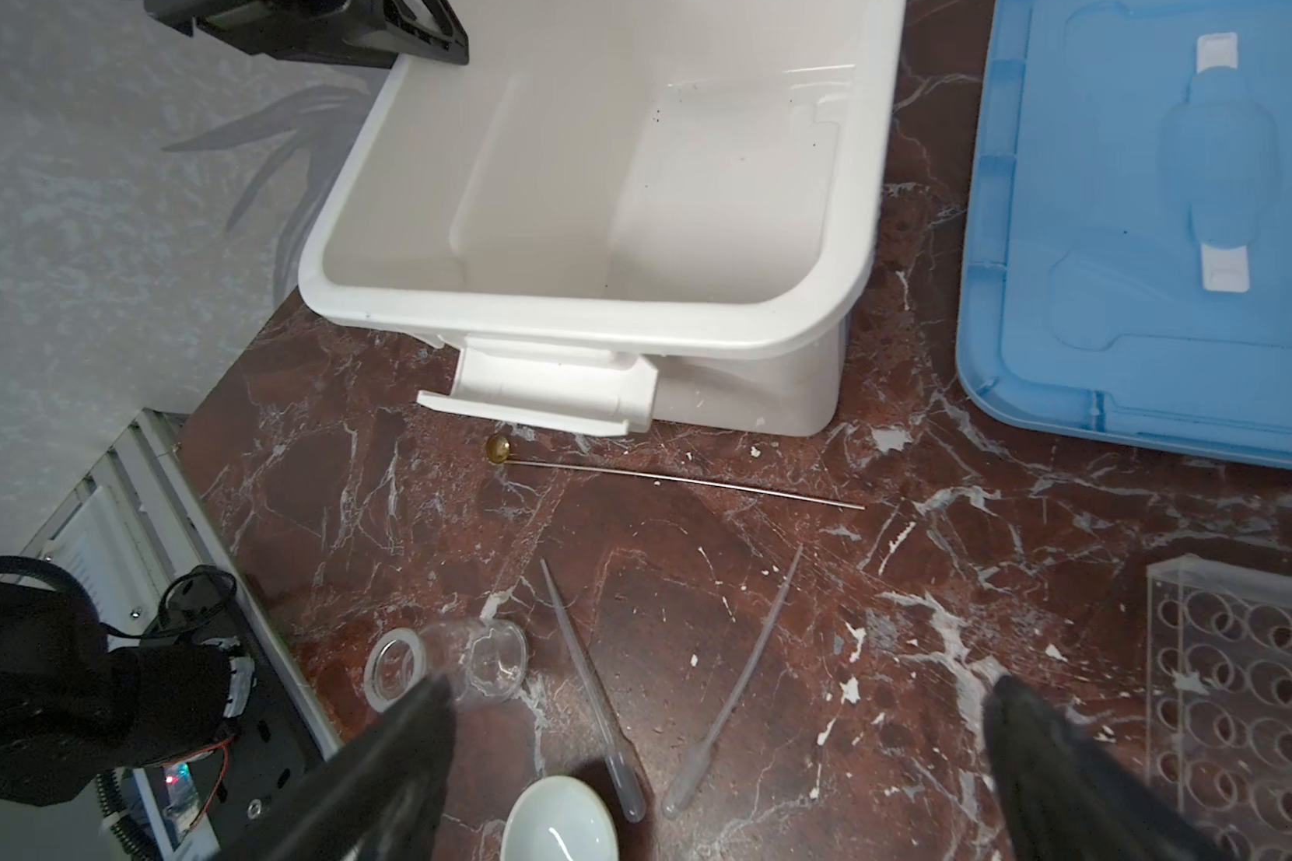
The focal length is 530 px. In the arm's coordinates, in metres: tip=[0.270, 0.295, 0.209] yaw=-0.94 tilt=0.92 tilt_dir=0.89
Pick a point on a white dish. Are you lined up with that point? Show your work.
White dish: at (558, 827)
Spot straight below the gripper: (830, 662)
Gap right in the image ≈ -0.144 m
Gap up in the image ≈ -0.072 m
Image right, in the arm's axes = (cos(yaw), sin(yaw)) = (cos(-0.94), sin(-0.94)) = (0.590, -0.808)
Image up, in the arm's axes = (-sin(yaw), cos(yaw)) = (0.808, 0.590)
Move = gap right * image right + gap up * image up = -0.144 * (0.590, -0.808) + (-0.072) * (0.808, 0.590) = (-0.143, 0.074) m
New position = tip + move = (0.270, 0.295) + (-0.143, 0.074) = (0.127, 0.369) m
Distance to move = sqrt((-0.143)^2 + 0.074^2) = 0.161 m
Lined up (within 0.02 m)? 0.161 >= 0.02, so no
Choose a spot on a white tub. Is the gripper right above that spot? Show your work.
White tub: at (600, 211)
Spot straight below the gripper: (830, 662)
Gap right in the image ≈ -0.135 m
Gap up in the image ≈ 0.281 m
Image right, in the arm's axes = (cos(yaw), sin(yaw)) = (cos(-0.94), sin(-0.94)) = (0.590, -0.808)
Image up, in the arm's axes = (-sin(yaw), cos(yaw)) = (0.808, 0.590)
Move = gap right * image right + gap up * image up = -0.135 * (0.590, -0.808) + 0.281 * (0.808, 0.590) = (0.147, 0.275) m
New position = tip + move = (0.270, 0.295) + (0.147, 0.275) = (0.417, 0.570) m
Distance to move = sqrt(0.147^2 + 0.275^2) = 0.312 m
Lined up (within 0.02 m)? 0.312 >= 0.02, so no
